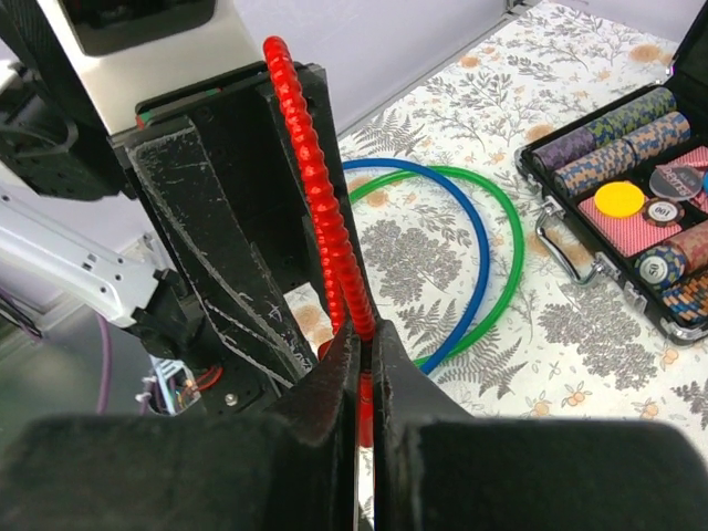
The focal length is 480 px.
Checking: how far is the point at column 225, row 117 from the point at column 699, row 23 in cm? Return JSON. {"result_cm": 63}
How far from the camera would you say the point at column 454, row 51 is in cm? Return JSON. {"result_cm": 90}
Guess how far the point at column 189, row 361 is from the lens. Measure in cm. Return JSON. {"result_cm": 58}
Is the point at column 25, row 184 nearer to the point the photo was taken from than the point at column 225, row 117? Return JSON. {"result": false}
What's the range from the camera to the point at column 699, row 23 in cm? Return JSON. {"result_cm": 54}
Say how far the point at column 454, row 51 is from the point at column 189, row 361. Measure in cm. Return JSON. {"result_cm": 72}
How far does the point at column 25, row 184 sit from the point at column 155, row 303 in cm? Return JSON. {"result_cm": 25}
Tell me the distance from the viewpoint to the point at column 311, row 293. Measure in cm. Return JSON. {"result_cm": 63}
